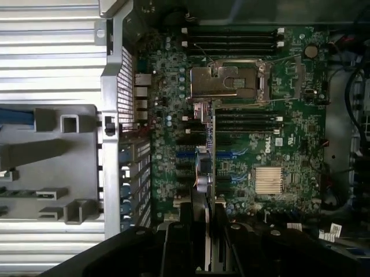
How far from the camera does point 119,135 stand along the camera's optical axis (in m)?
0.230

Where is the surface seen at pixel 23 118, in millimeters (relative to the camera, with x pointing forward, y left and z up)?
(340, 243, 35)

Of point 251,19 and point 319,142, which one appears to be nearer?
point 251,19

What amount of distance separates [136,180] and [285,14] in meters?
0.313

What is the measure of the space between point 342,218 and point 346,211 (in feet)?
0.051

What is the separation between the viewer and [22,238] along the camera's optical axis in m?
0.418

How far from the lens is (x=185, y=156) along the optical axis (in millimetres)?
372

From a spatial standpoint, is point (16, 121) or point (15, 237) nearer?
point (16, 121)

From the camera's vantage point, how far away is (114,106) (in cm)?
22.5

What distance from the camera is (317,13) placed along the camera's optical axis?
32.0 cm

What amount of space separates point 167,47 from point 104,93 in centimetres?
17.7

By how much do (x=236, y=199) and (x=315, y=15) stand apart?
11.95 inches

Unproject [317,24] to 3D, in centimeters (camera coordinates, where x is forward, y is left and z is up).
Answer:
(35.1, -20.7, 18.2)

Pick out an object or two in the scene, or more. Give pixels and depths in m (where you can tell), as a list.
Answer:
- motherboard (272, 144): 0.371 m
- CPU socket (229, 81)
- gpu (212, 167): 0.143 m

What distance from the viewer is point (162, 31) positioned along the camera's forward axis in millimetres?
363

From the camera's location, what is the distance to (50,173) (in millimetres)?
404

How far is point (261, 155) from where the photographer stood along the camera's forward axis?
373 mm

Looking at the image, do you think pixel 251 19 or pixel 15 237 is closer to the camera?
pixel 251 19
